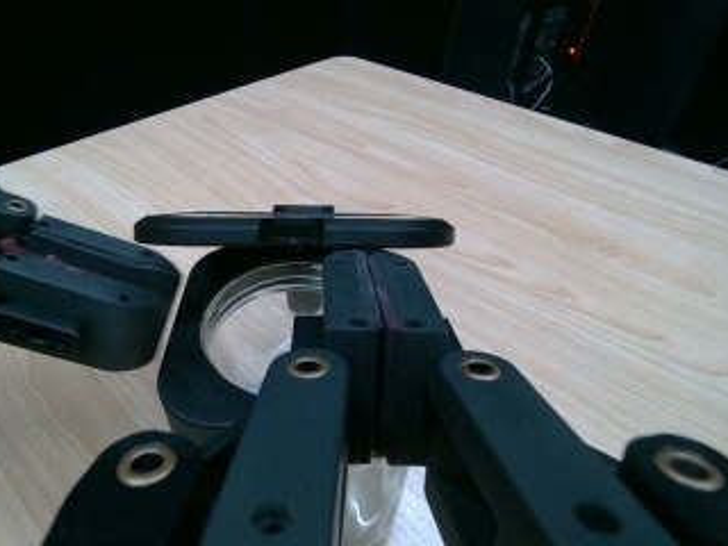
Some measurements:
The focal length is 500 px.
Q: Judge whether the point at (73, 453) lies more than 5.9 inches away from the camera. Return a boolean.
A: true
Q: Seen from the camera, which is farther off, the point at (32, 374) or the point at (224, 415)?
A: the point at (32, 374)
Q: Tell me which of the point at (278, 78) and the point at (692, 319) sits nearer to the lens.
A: the point at (692, 319)
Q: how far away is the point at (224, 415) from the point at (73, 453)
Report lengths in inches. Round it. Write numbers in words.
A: five inches
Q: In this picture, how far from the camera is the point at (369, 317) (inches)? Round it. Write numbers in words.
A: three inches
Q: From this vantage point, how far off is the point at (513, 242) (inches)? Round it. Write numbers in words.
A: thirteen inches
